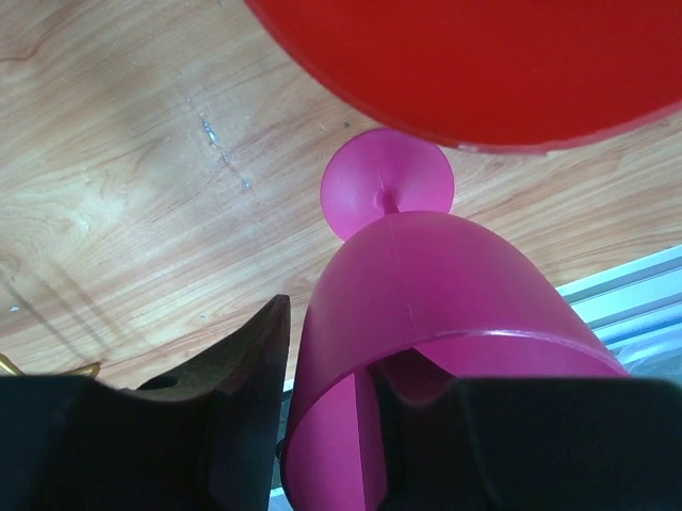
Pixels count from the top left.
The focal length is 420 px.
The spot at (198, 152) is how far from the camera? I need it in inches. Its depth is about 8.8 in.
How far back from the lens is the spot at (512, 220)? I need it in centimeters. I'd estimate 24.3 cm.
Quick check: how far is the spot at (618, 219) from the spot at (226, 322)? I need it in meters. Close to 0.254 m.
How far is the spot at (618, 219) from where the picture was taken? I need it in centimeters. Looks like 24.3 cm.
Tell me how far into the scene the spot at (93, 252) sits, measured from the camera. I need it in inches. Around 10.0 in.
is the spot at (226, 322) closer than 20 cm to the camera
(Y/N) N.
